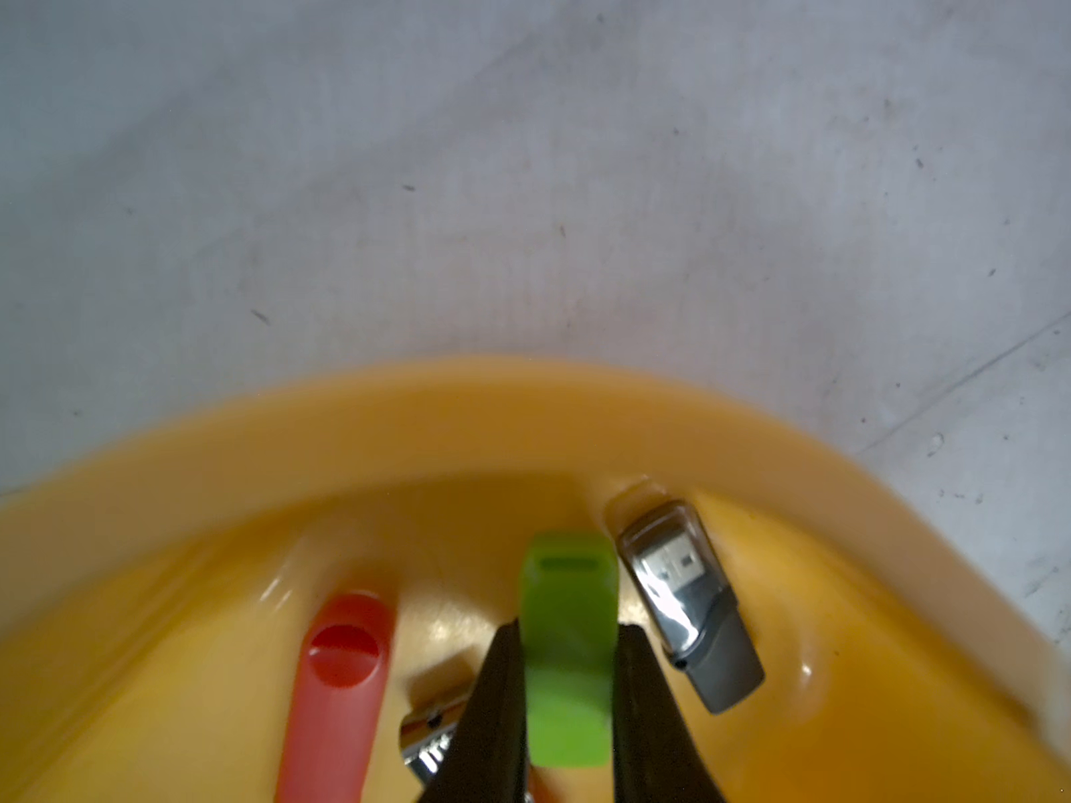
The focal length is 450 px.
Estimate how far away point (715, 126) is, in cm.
8.5
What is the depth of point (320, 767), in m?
0.096
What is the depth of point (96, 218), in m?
0.072
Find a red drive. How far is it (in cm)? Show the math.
Pixel: (344, 662)
Edges: (292, 693), (380, 708)
Span in the image = sqrt((380 - 292)^2 + (708 - 693)^2) = 89 px
Physical span ≈ 1.8 cm
Depth = focal length * physical span / span in the image = 450 * 1.8 / 89 = 9.1 cm
